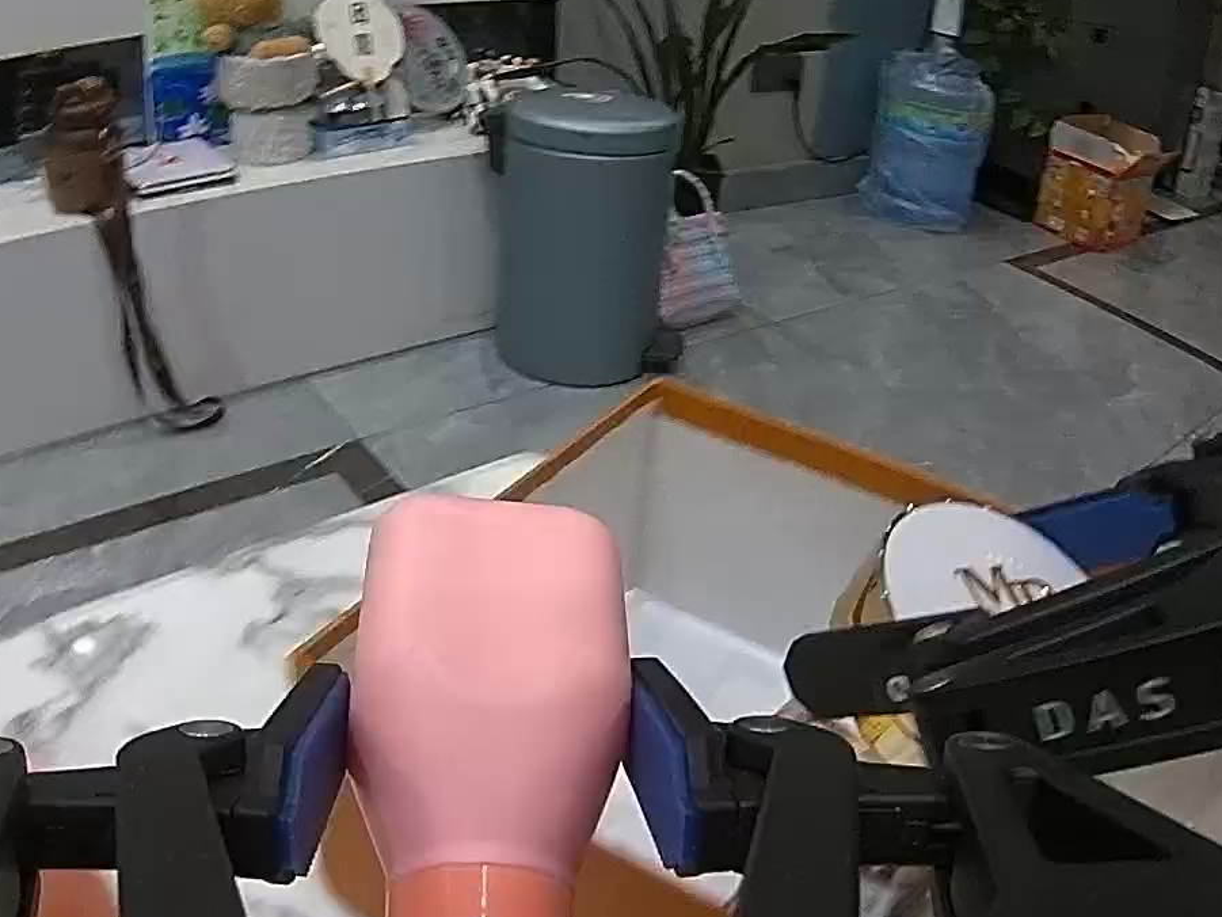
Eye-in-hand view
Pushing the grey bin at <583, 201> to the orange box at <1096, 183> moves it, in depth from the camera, farther
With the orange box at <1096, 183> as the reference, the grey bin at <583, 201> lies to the left in the picture.
